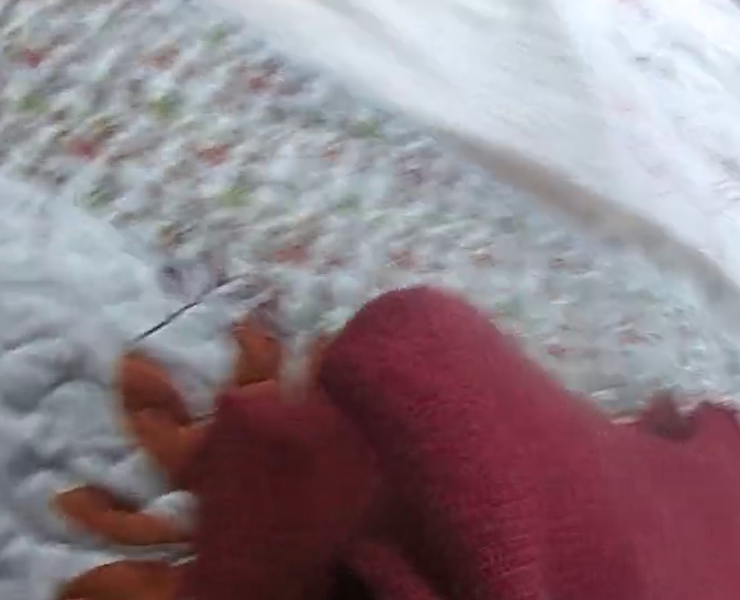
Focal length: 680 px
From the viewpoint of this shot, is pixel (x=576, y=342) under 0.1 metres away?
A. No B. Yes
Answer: A
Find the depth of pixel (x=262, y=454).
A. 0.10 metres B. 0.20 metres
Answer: B
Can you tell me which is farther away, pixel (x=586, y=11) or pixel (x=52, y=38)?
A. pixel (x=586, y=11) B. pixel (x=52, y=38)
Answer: A
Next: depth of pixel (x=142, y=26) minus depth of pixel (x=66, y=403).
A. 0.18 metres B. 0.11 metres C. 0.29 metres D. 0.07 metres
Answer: B
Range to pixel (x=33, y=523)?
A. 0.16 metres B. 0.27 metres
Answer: A
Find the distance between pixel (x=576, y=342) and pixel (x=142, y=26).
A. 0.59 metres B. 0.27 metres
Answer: B
